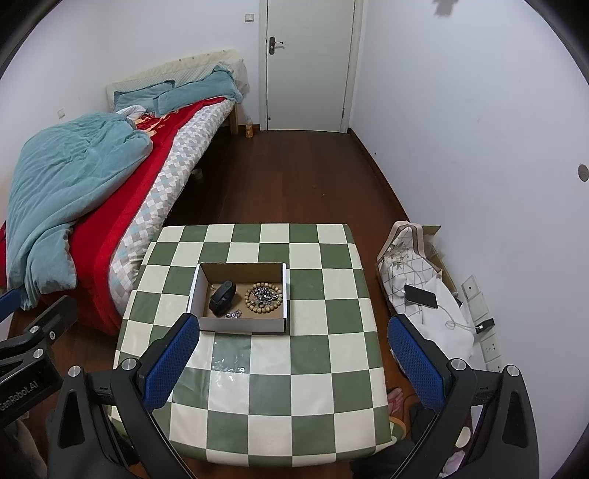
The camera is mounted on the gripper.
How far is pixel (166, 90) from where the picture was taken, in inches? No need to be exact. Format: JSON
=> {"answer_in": 56}
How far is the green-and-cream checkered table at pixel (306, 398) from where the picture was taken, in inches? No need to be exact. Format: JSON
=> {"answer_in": 13}
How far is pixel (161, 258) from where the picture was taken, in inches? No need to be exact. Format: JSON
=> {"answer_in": 20}
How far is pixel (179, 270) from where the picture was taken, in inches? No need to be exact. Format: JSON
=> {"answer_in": 19}
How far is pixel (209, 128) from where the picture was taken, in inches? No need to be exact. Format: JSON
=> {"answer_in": 44}
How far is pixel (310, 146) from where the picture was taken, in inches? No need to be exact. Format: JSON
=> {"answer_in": 74}
